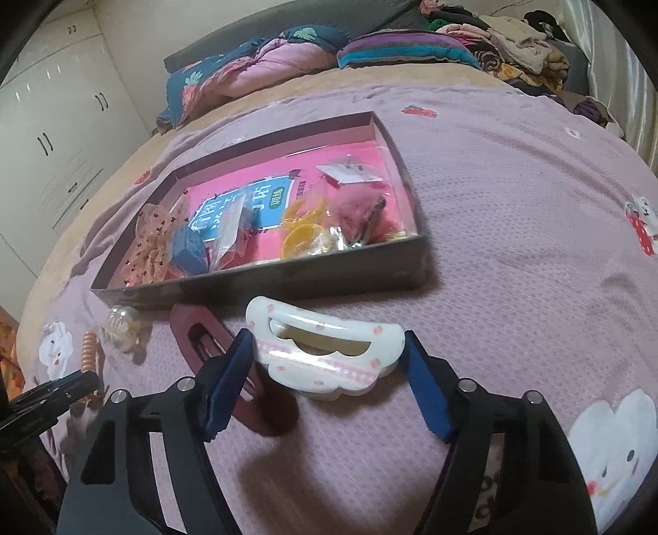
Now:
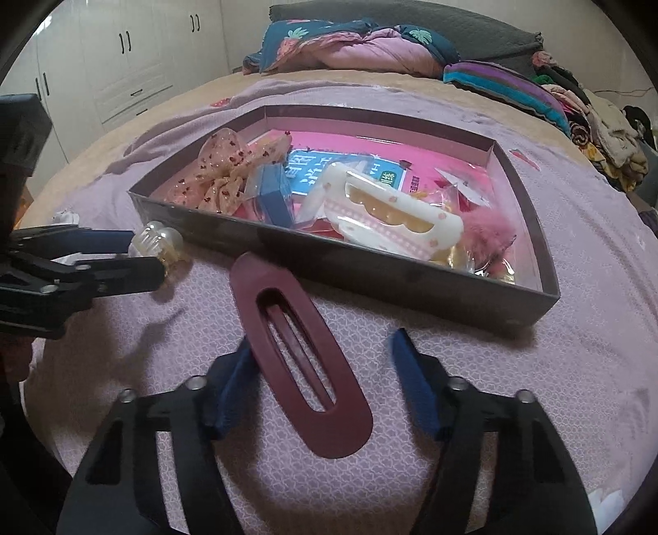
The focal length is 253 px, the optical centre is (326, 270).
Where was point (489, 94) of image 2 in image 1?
[386, 60]
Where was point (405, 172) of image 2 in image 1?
[293, 181]
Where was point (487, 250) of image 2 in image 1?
[353, 223]
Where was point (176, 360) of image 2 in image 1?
hidden
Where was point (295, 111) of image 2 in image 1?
[198, 164]
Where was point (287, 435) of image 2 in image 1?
[239, 427]
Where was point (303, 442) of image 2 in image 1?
[251, 429]
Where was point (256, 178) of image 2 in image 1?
[171, 243]
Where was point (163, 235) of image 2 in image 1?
[123, 313]
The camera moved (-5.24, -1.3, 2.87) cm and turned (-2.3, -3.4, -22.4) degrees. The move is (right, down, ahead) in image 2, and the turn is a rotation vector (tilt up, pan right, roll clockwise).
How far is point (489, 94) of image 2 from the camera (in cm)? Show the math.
Match in image 1: (386, 60)
Lens distortion: too large to triangulate
Depth by eye ≈ 67.3 cm
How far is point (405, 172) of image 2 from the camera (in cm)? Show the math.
Match in image 1: (293, 181)
Lens distortion: too large to triangulate
Depth by eye ≈ 21.5 cm
